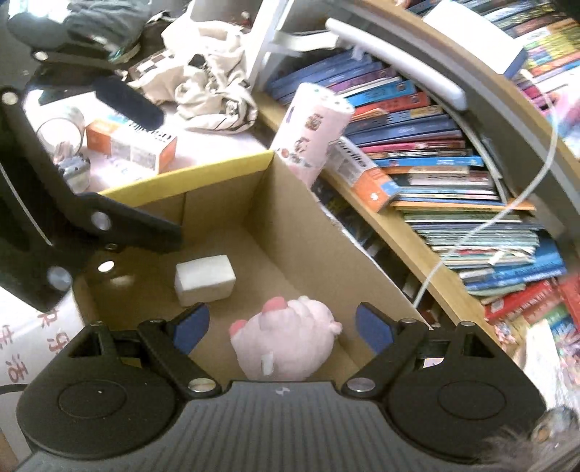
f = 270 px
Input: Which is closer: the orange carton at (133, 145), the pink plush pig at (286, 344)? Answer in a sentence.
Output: Between the pink plush pig at (286, 344) and the orange carton at (133, 145), the nearer to the camera turns out to be the pink plush pig.
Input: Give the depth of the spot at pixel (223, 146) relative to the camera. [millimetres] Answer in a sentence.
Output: The distance between the lens and the spot at pixel (223, 146) is 438 millimetres.
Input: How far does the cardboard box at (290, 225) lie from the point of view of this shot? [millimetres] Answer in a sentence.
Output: Seen from the camera, the cardboard box at (290, 225) lies at a depth of 284 millimetres.
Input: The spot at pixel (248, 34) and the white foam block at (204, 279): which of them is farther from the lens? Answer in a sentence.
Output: Looking at the spot at pixel (248, 34) and the white foam block at (204, 279), the one further back is the spot at pixel (248, 34).
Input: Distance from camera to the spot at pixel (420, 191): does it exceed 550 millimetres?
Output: No.
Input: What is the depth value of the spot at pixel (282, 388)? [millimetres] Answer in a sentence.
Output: From the viewpoint of this photo, the spot at pixel (282, 388) is 52 millimetres away.
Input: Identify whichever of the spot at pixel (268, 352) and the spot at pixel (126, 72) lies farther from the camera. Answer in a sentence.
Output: Of the spot at pixel (268, 352) and the spot at pixel (126, 72), the more remote from the camera is the spot at pixel (126, 72).
